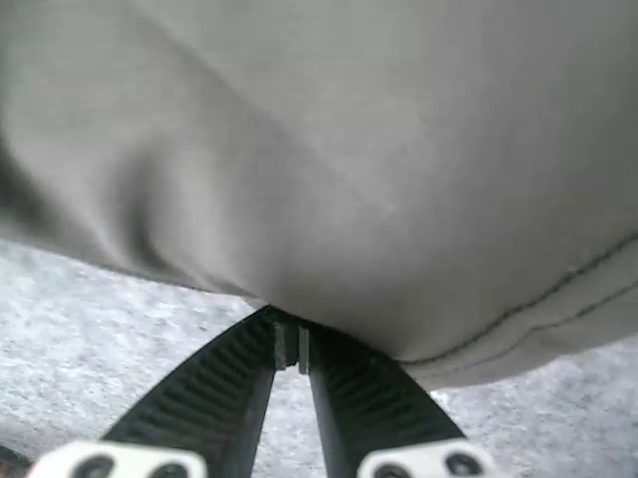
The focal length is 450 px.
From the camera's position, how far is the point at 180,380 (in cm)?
9.6

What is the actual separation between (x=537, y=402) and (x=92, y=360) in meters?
0.15

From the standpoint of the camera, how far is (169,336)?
14.1 centimetres

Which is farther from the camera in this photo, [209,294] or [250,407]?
[209,294]

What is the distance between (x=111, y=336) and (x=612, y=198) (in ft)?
0.47

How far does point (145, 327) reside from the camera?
0.460 feet

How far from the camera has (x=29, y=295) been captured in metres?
0.14

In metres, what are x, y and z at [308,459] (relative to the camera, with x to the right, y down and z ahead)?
(-0.008, 0.084, 0.172)

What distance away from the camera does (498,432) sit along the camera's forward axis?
15.3cm

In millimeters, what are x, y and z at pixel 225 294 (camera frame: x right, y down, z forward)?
(-29, 15, 126)

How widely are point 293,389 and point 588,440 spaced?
0.10m

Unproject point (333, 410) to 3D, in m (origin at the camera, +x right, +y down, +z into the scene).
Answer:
(0.001, 0.035, 0.091)

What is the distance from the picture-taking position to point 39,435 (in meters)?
0.19

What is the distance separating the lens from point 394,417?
8.8cm

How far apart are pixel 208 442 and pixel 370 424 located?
30mm

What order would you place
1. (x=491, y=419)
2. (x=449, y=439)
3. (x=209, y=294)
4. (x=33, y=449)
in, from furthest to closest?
(x=33, y=449)
(x=491, y=419)
(x=209, y=294)
(x=449, y=439)

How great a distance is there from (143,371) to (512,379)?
12.0 cm

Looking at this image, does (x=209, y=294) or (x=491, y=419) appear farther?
(x=491, y=419)

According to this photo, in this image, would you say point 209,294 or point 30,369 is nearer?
point 209,294

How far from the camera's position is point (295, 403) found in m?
0.15

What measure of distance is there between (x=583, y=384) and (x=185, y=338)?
0.12 metres

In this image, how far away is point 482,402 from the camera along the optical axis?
14.4 centimetres

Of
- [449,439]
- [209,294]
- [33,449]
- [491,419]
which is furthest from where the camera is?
[33,449]
